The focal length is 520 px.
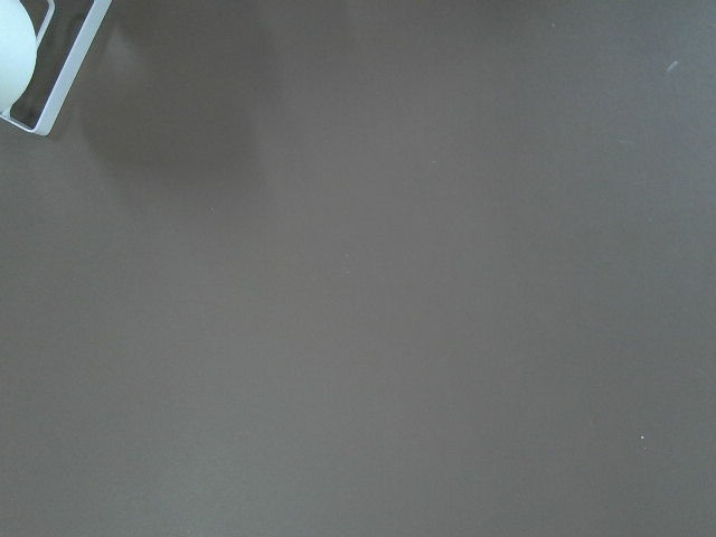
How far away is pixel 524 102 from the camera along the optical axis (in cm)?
34.3

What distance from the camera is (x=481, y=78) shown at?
343mm

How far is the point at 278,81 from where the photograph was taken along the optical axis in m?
0.350

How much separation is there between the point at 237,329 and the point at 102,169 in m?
0.145

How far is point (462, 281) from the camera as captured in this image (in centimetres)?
35.3

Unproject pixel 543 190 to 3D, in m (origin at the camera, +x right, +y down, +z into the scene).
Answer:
(0.123, -0.054, 0.346)

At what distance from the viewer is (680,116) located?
0.339 meters

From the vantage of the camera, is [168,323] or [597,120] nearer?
[597,120]

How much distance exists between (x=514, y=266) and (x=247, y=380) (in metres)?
0.200

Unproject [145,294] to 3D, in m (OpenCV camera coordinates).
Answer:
(-0.149, 0.016, 0.364)

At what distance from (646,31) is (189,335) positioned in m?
0.366

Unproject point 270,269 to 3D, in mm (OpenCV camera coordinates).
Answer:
(-61, -2, 359)

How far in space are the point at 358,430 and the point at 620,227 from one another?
22.4 centimetres

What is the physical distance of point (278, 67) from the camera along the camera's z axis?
349 millimetres

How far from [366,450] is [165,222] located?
0.695 feet

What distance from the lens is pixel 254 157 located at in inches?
13.94

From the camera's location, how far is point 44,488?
1.239 feet

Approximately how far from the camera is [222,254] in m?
0.360

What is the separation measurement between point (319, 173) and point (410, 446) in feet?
0.652
